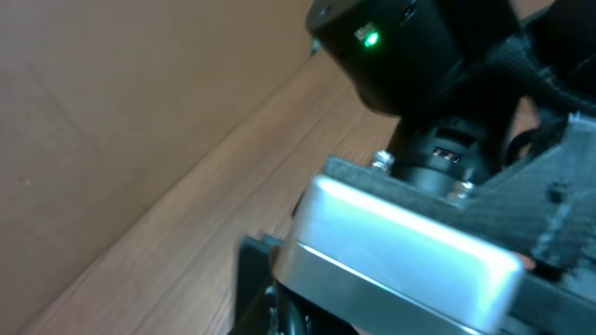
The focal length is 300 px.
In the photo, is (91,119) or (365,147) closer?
(91,119)

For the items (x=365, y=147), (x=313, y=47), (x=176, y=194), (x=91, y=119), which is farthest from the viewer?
(x=313, y=47)

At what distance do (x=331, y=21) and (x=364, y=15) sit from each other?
0.50 inches

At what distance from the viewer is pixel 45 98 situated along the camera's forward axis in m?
0.413

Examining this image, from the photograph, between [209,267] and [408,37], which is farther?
[209,267]

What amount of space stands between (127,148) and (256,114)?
0.359 metres

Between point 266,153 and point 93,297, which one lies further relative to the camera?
point 266,153

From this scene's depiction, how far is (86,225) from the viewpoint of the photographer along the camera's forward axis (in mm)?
549

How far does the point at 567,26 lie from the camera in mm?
115

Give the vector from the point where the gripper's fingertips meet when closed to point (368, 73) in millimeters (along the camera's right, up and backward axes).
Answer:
(30, 73, -31)

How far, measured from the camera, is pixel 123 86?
49.9 cm

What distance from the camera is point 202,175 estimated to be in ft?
2.336

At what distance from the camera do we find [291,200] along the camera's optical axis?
660 millimetres

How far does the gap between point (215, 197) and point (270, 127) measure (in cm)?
24.0

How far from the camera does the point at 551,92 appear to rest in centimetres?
11.4

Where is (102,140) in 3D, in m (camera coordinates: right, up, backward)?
(-0.332, 0.047, -0.509)

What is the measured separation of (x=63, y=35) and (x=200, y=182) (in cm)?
37.6

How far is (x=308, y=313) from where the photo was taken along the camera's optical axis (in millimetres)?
65

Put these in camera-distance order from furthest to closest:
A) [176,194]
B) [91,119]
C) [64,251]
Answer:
[176,194] > [64,251] > [91,119]

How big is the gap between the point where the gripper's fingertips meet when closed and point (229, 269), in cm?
52.1

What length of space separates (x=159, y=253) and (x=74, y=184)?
0.650 ft

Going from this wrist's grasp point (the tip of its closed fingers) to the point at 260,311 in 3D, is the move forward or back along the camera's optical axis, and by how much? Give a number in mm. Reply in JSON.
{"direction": "back", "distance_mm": 33}

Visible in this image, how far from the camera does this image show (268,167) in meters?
0.718

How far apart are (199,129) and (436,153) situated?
639 mm

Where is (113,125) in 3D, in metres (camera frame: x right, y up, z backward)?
(-0.317, 0.073, -0.512)

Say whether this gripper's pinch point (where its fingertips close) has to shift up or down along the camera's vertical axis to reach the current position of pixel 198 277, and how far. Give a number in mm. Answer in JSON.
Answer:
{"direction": "down", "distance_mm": 172}

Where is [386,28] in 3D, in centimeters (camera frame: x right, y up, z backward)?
(3.3, 5.2, -11.3)
